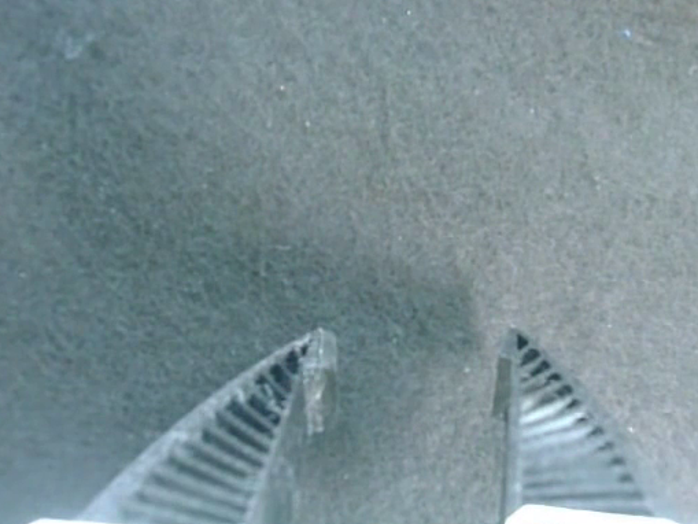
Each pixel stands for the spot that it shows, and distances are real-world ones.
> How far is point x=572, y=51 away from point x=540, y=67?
0.3 inches
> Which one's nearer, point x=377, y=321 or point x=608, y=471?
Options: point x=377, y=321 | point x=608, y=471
point x=608, y=471
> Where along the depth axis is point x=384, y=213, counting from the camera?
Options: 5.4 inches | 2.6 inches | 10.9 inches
5.4 inches
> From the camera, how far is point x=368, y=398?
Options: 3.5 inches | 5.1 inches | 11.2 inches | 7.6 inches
5.1 inches
